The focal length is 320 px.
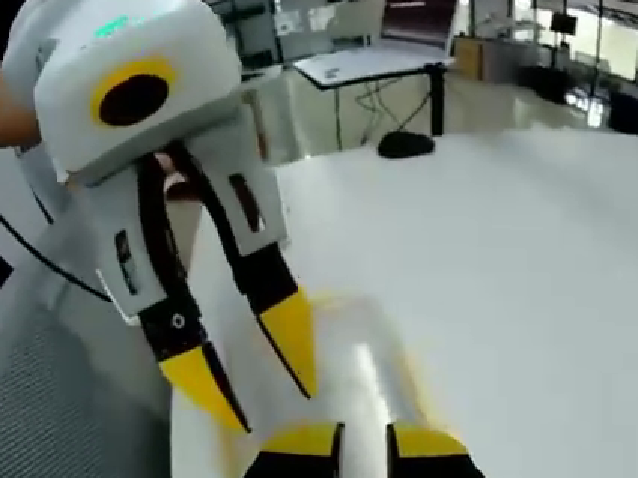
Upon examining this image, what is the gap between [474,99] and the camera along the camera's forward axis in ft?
10.15

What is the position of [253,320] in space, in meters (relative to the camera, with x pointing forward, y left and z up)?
(0.295, 0.064, -0.077)

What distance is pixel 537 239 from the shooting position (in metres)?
0.30

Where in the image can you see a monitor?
(425, 2)

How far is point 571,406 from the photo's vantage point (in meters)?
0.16

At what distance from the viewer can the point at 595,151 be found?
0.48 metres

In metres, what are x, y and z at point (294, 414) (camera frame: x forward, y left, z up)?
(0.214, 0.022, -0.130)

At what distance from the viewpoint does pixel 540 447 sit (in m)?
0.14

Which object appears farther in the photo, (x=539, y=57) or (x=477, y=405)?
(x=539, y=57)

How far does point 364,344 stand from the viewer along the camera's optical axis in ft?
0.82

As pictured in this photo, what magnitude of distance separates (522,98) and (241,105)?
442.4 cm

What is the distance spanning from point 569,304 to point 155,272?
327 millimetres

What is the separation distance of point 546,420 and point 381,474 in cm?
12.9

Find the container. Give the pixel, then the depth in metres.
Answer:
[369,369], 0.232 metres

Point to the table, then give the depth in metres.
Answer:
[587, 308], 0.220 metres

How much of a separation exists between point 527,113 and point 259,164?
3630 mm

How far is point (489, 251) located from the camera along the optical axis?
0.30 meters

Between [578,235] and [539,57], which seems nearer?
[578,235]

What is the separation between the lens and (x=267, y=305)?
128 mm

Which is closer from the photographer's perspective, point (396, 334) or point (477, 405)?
point (477, 405)
